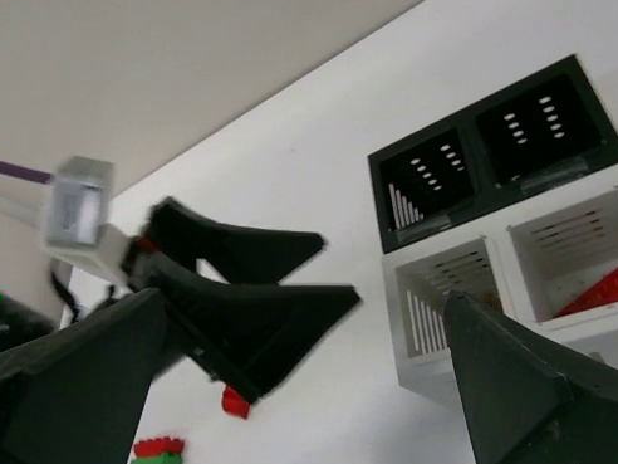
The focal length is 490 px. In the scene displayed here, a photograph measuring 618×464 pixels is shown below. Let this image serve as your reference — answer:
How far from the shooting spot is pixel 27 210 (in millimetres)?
1059

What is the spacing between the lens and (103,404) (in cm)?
11.0

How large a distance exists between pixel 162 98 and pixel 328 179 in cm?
35.8

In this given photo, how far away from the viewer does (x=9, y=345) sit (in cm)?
25.1

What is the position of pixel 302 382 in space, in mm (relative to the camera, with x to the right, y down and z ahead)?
(-8, 170, 555)

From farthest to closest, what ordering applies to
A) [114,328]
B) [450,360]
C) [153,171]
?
[153,171], [450,360], [114,328]

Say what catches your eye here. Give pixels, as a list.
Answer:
- loose red brick (236, 403)

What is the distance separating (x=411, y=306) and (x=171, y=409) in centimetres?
42.8

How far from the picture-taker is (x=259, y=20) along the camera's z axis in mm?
730

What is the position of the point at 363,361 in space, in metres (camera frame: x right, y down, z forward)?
(0.058, 0.137, 0.520)

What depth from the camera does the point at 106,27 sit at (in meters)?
0.721

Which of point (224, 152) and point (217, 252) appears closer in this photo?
point (217, 252)

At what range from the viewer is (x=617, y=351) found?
30.7 cm

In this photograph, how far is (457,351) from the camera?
136 mm

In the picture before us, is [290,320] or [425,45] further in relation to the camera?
[425,45]

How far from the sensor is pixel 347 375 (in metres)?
0.525

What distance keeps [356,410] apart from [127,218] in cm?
65.2

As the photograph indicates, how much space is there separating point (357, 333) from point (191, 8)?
510 millimetres
